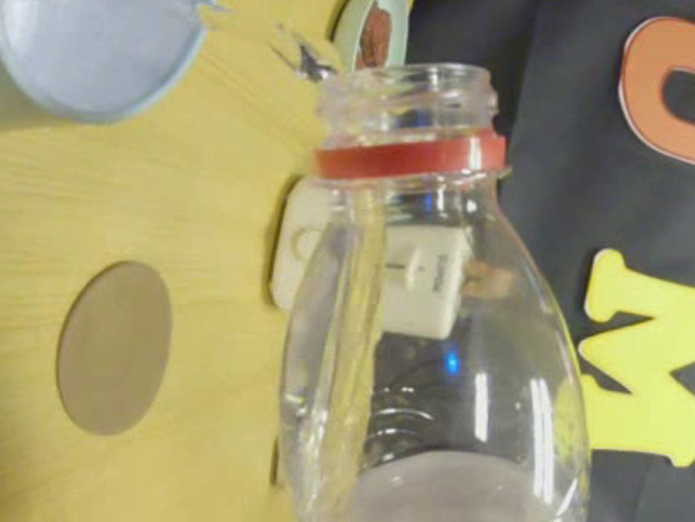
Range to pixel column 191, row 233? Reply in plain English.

The depth is 349mm.

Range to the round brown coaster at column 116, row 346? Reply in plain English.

It's 282mm away.

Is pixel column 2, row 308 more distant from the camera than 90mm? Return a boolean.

True

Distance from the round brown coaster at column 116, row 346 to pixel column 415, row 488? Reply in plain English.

240mm or so.

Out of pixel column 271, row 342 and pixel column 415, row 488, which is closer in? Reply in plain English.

It looks like pixel column 415, row 488 is nearer.

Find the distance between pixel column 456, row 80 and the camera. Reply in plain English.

Its depth is about 87mm.

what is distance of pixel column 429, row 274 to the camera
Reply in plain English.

That's 86mm.

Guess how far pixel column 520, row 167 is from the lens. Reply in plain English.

The camera is 774mm from pixel column 520, row 167.

